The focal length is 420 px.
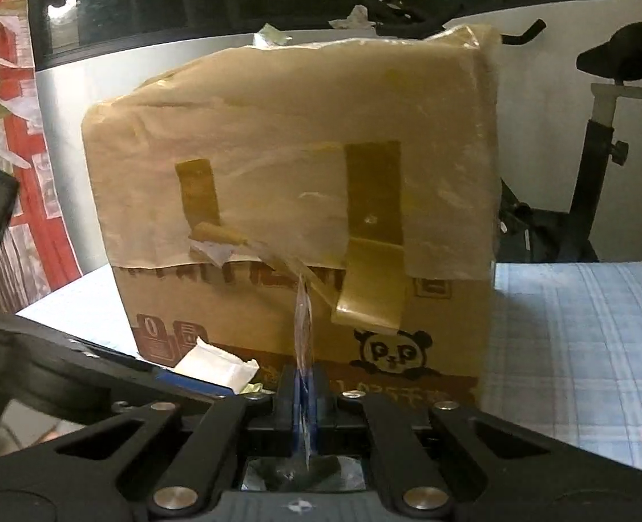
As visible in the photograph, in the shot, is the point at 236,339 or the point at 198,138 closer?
the point at 198,138

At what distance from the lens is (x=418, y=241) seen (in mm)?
214

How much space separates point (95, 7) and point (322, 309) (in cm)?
143.7

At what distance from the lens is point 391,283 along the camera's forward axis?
20.4cm

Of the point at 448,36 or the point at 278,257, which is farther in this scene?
the point at 278,257

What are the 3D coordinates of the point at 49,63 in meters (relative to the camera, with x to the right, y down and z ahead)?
(-0.816, -0.611, 1.007)

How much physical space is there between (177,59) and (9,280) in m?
0.854

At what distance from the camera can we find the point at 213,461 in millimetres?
65

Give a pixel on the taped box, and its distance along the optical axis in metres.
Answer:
(292, 208), 0.235 metres

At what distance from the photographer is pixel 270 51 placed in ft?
0.662

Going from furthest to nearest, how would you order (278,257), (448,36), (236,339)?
1. (236,339)
2. (278,257)
3. (448,36)

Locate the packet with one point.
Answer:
[303,328]

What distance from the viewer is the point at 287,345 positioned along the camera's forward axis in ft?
0.906

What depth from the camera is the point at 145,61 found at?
1.129 meters

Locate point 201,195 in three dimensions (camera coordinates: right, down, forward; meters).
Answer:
(-0.074, -0.041, 0.256)

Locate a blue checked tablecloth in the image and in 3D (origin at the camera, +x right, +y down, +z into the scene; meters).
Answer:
(617, 351), at (0.236, 0.069, 0.273)

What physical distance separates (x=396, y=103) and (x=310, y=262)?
10.1cm

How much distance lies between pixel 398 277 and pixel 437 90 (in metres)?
0.092

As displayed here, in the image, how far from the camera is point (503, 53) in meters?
1.144

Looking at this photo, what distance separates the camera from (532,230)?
0.975 meters

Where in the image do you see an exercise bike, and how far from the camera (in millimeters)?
(606,151), 761 millimeters
